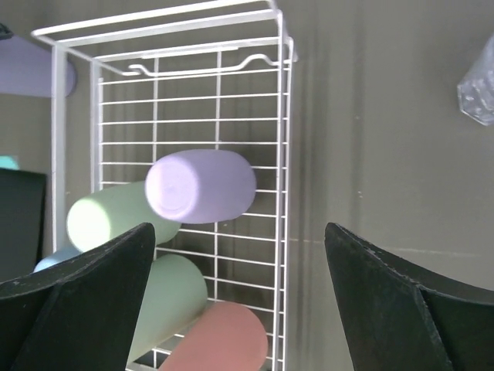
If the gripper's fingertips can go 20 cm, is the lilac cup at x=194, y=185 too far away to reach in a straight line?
no

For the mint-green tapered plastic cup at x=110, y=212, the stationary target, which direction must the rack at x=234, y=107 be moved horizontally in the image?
left

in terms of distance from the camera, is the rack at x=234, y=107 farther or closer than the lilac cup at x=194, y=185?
farther

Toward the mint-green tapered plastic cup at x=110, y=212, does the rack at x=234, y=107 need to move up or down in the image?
down

